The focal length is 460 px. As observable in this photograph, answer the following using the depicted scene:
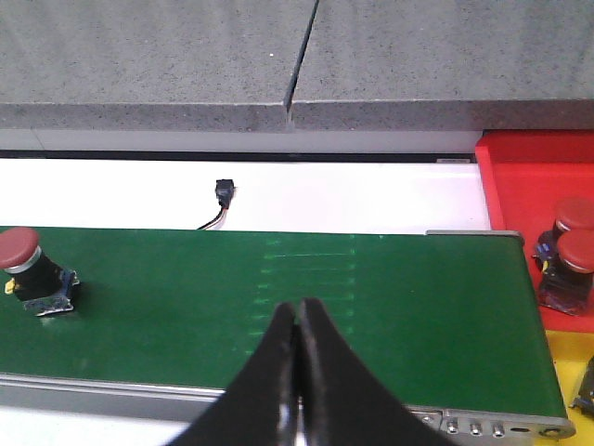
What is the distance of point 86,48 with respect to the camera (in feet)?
2.150

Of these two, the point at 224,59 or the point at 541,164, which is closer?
the point at 541,164

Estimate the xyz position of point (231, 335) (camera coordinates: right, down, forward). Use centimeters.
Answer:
(-4.8, 9.5, 35.1)

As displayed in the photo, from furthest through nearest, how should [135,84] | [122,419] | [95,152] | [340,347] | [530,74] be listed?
[95,152], [135,84], [530,74], [122,419], [340,347]

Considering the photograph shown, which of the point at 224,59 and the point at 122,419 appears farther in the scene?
the point at 224,59

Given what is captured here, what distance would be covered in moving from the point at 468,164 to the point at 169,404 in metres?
0.415

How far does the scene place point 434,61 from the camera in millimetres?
534

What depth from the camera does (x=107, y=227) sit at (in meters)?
0.546

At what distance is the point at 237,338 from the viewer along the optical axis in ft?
1.146

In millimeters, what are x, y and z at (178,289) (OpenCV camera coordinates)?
(-97, 65, 386)

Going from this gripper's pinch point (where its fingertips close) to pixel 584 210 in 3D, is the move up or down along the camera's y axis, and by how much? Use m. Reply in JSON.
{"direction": "up", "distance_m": 0.033}

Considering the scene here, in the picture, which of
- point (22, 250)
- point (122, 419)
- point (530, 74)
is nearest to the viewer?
point (22, 250)

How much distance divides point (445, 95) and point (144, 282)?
0.356 metres

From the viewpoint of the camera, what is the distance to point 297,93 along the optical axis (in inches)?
20.49

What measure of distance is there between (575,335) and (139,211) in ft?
1.522

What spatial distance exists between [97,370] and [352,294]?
201mm

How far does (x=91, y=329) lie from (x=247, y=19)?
1.593 ft

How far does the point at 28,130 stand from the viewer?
62.3 cm

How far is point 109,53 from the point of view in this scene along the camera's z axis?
639 mm

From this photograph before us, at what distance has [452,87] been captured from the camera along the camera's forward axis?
19.52 inches

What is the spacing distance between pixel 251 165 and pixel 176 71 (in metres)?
0.152

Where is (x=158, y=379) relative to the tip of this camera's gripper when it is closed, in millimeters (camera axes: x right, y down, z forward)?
(-102, 90, 218)

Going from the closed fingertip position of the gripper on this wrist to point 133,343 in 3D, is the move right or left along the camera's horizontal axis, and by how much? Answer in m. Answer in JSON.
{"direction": "left", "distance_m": 0.128}

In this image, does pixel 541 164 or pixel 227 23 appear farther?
pixel 227 23

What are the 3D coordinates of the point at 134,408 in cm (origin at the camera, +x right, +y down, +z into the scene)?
(-12.7, 15.5, 36.5)

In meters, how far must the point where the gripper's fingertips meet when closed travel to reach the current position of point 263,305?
0.255

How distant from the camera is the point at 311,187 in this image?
0.551 metres
